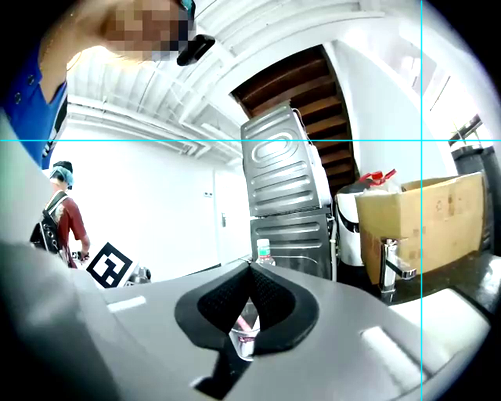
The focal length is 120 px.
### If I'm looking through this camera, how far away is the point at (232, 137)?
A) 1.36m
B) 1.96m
B)

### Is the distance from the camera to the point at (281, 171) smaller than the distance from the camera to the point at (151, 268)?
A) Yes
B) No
A)

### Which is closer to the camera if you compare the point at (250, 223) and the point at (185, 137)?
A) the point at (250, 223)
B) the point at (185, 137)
A)

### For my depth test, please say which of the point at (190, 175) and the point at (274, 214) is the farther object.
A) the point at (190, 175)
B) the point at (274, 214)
A)

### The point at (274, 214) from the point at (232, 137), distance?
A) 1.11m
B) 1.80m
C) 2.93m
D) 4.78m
B)

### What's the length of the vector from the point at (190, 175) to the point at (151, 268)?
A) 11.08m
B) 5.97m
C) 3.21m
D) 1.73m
D)

